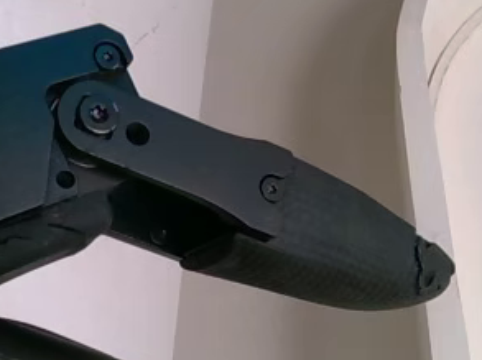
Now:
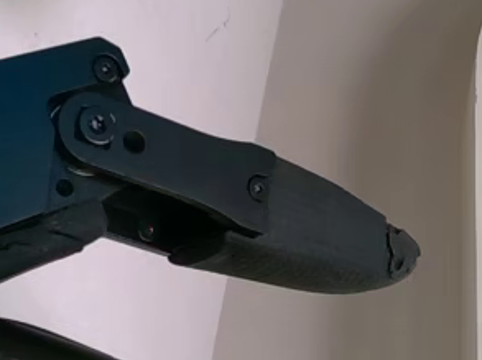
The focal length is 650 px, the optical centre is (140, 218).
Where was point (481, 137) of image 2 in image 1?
[406, 122]
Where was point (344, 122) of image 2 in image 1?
[281, 123]
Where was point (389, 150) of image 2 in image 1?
[325, 146]
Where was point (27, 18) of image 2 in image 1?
out of view
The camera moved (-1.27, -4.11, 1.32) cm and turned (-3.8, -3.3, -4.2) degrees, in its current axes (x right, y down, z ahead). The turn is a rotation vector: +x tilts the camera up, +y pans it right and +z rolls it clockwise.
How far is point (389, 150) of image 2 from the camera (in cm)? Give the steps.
Same point in image 1: (325, 146)
Lens distortion: small
Corrected for the turn = (325, 146) rotated by (3.8, 3.3, 4.2) degrees = (375, 116)
Parallax in y = 116 - 150 = -34 px
Pixels from centre = 116 - 218 = -102 px
Depth = (focal length × move down - pixels from centre × move ahead) / parallax = (650 × (-4.11) - (-102) × 1.32) / (-34) = (-2671.5 - (-134.64)) / (-34) = -2536.86 / (-34) = 74.6 cm
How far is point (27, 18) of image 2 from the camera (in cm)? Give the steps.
Same point in image 1: out of view, so can't triangulate
Depth by eye ≈ 31.0 cm
